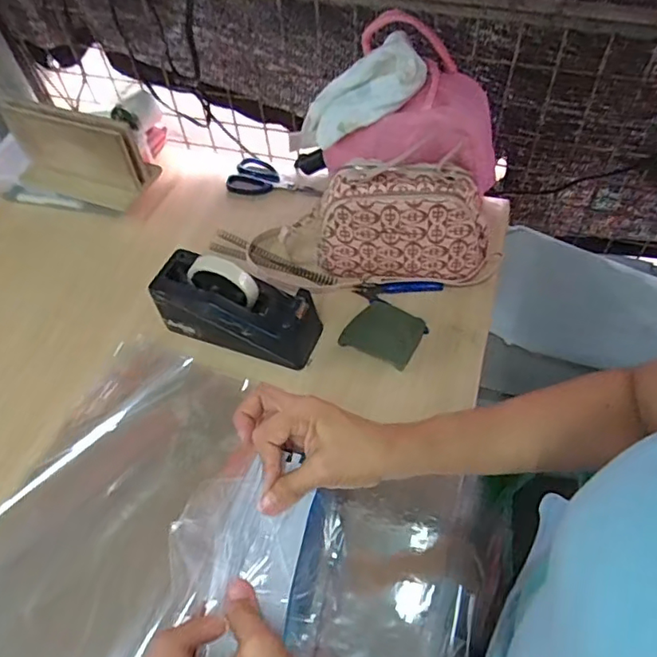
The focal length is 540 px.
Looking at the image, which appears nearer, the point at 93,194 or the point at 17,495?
the point at 17,495

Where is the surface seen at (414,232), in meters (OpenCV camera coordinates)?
(0.113, -0.127, 0.709)

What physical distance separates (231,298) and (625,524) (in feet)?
1.725

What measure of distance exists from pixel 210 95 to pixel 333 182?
0.384 metres

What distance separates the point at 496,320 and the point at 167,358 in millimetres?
656

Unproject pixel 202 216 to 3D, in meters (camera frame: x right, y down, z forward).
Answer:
(-0.206, -0.186, 0.909)

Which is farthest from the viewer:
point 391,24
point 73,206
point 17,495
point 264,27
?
point 73,206

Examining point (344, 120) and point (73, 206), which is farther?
point (73, 206)

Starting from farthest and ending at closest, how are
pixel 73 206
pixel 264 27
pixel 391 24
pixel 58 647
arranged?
pixel 73 206 > pixel 264 27 > pixel 391 24 > pixel 58 647

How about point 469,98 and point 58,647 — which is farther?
point 469,98

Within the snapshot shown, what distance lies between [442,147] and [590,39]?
0.246 meters

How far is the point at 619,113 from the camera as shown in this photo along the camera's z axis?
79.4cm

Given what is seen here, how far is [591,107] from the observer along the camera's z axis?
797 millimetres

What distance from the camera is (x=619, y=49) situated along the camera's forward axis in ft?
2.390

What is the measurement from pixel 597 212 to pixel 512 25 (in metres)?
0.372

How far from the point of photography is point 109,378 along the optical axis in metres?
0.738

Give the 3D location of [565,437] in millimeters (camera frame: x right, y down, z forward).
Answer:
(173, 79, 391)

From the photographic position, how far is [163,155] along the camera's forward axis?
106.8 cm

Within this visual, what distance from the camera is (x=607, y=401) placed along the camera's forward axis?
39.2cm

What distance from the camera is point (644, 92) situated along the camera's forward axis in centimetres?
76.3

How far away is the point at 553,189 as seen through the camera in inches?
36.37

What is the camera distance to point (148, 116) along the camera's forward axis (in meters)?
1.050

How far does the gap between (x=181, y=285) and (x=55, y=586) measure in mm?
359
